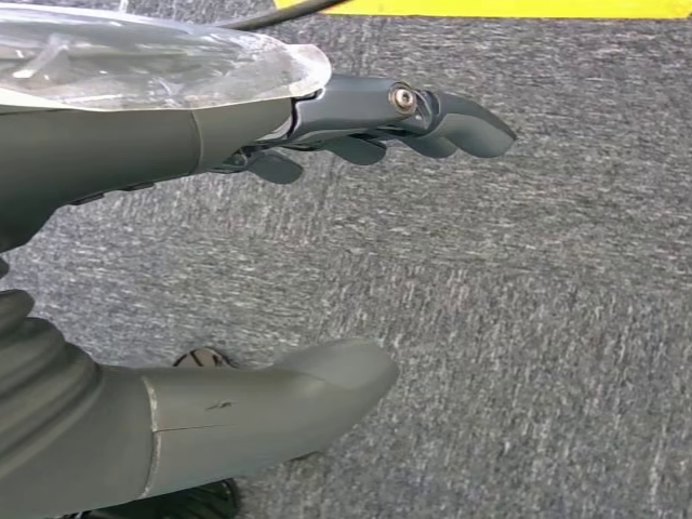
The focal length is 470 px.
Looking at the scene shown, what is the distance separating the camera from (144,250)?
0.760 metres

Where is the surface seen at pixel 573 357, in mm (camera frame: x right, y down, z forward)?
(323, 139, 640)

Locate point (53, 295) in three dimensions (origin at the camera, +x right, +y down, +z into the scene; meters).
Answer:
(-0.482, 0.060, 0.790)

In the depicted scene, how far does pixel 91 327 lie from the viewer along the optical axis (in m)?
0.773

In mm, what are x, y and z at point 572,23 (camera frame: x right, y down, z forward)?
(325, -339, 649)

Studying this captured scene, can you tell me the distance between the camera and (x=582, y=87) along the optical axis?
64.9cm

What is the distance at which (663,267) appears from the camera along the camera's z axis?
625 mm

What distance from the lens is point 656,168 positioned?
63.0 cm

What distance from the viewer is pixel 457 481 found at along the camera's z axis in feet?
2.163

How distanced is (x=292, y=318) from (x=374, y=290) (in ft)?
0.435

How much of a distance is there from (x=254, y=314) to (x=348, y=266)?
0.164 metres

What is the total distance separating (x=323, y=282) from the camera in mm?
702

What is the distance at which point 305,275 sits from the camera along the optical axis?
0.708 metres

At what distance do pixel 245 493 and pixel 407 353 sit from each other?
1.086 ft

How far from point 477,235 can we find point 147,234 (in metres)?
0.513

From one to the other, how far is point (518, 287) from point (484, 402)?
0.568 feet

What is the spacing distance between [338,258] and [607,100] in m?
0.448

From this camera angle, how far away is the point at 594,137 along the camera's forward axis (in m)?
0.647
